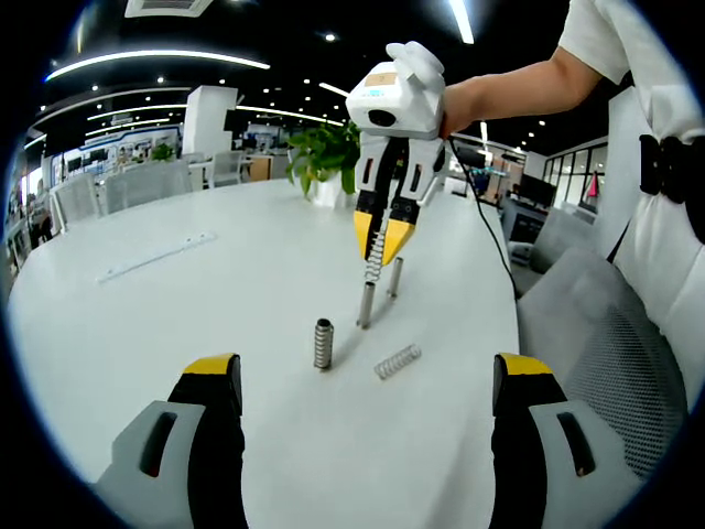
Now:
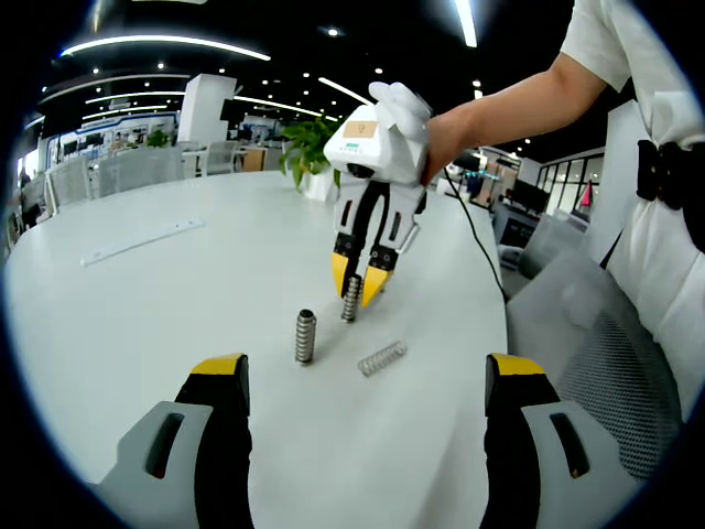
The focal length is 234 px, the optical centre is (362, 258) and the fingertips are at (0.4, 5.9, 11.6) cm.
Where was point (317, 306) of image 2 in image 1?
[334, 317]
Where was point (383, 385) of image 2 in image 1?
[398, 387]
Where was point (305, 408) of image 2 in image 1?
[324, 412]
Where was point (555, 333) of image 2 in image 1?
[566, 329]
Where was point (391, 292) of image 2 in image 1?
[405, 297]
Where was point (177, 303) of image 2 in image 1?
[194, 317]
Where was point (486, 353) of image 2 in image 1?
[496, 352]
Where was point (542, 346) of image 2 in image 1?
[553, 343]
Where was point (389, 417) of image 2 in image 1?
[405, 418]
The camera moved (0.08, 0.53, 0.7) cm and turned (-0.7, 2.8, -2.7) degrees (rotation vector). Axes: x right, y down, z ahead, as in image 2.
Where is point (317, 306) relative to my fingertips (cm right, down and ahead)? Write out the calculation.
Match in image 1: (334, 317)
Lens distortion: small
With the camera's turn undone = (334, 317) rotated by (0.7, -2.8, 2.7) degrees = (320, 313)
Shift in y = 313 - 306 = 7 px, too small to triangulate
Depth by eye: about 27.0 cm
Right of the camera: about -5.3 cm
Down from the camera: about 5.8 cm
Offset = (right, down, depth) - fingertips = (-5.3, 5.8, 27.0) - (0.4, 5.9, 11.6) = (-5.7, -0.1, 15.4) cm
Would the fingertips close on that exact spot? no
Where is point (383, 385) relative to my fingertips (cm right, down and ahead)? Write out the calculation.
Match in image 1: (398, 387)
Lens distortion: too large to triangulate
Depth by eye: about 18.7 cm
Right of the camera: about 1.9 cm
Down from the camera: about 11.4 cm
Offset = (right, down, depth) - fingertips = (1.9, 11.4, 18.7) - (0.4, 5.9, 11.6) = (1.5, 5.5, 7.1) cm
Would the fingertips close on that exact spot? no
